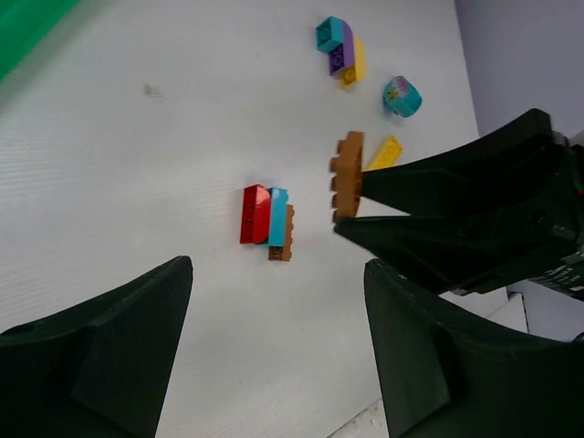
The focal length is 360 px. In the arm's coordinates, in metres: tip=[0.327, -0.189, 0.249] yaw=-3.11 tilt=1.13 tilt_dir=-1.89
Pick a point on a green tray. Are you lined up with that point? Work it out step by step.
Green tray: pixel (27, 20)
Going straight down, the gripper lands at: (141, 268)
Error right in the image ≈ -0.100 m
Error up in the image ≈ 0.181 m
Image right, in the arm's axes = (cos(yaw), sin(yaw)) = (cos(-3.11), sin(-3.11)) = (-1.000, -0.032)
Image up, in the arm's axes = (-sin(yaw), cos(yaw)) = (0.032, -1.000)
Move = error right * image right + error up * image up = -0.100 * (-1.000, -0.032) + 0.181 * (0.032, -1.000) = (0.106, -0.178) m
Target = tip + move = (0.327, -0.189) + (0.106, -0.178) = (0.433, -0.367) m
Length of the move = sqrt(0.106^2 + (-0.178)^2) = 0.207 m
Lined up (within 0.02 m)? 0.207 >= 0.02, so no
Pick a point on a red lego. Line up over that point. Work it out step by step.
Red lego: pixel (256, 195)
Going straight down, the gripper lands at: (141, 268)
Error right in the image ≈ 0.104 m
Error up in the image ≈ 0.076 m
Image right, in the arm's axes = (cos(yaw), sin(yaw)) = (cos(-3.11), sin(-3.11)) = (-1.000, -0.032)
Image up, in the arm's axes = (-sin(yaw), cos(yaw)) = (0.032, -1.000)
Move = error right * image right + error up * image up = 0.104 * (-1.000, -0.032) + 0.076 * (0.032, -1.000) = (-0.102, -0.079) m
Target = tip + move = (0.327, -0.189) + (-0.102, -0.079) = (0.225, -0.268) m
Length of the move = sqrt((-0.102)^2 + (-0.079)^2) = 0.129 m
Lined up to begin with (within 0.02 m)? 0.129 >= 0.02, so no
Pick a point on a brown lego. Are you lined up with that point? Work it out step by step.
Brown lego: pixel (345, 164)
Going straight down, the gripper lands at: (141, 268)
Error right in the image ≈ 0.053 m
Error up in the image ≈ 0.055 m
Image right, in the arm's axes = (cos(yaw), sin(yaw)) = (cos(-3.11), sin(-3.11)) = (-1.000, -0.032)
Image up, in the arm's axes = (-sin(yaw), cos(yaw)) = (0.032, -1.000)
Move = error right * image right + error up * image up = 0.053 * (-1.000, -0.032) + 0.055 * (0.032, -1.000) = (-0.051, -0.057) m
Target = tip + move = (0.327, -0.189) + (-0.051, -0.057) = (0.276, -0.246) m
Length of the move = sqrt((-0.051)^2 + (-0.057)^2) = 0.076 m
Lined up (within 0.02 m)? 0.076 >= 0.02, so no
